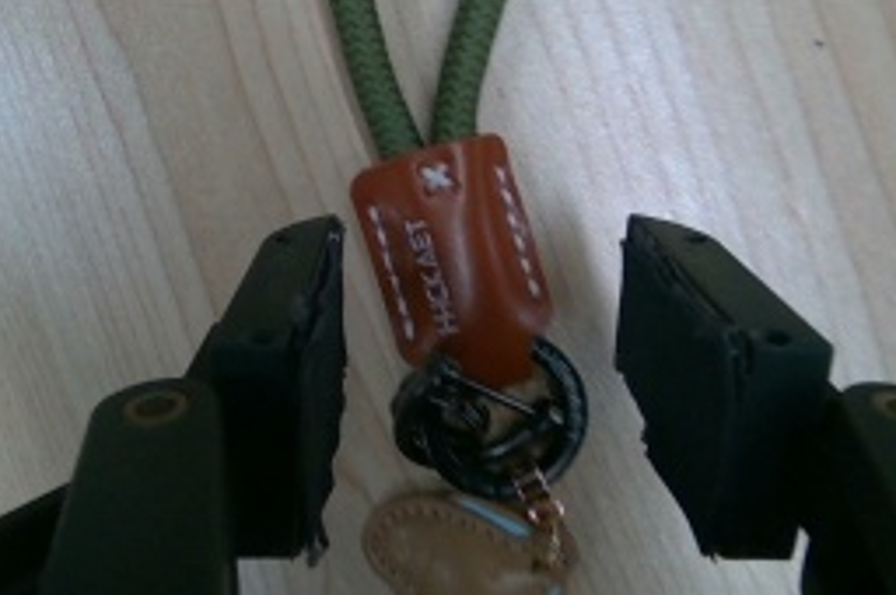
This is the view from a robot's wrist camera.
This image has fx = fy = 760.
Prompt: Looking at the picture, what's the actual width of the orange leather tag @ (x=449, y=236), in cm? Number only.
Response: 2.4

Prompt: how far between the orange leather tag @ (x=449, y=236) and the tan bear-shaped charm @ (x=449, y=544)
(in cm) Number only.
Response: 5.2

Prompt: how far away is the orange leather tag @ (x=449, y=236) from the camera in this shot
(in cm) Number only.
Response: 11.5

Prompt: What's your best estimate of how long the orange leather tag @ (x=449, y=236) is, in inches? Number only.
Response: 1.5

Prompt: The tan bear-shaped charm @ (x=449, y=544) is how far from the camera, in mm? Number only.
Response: 125

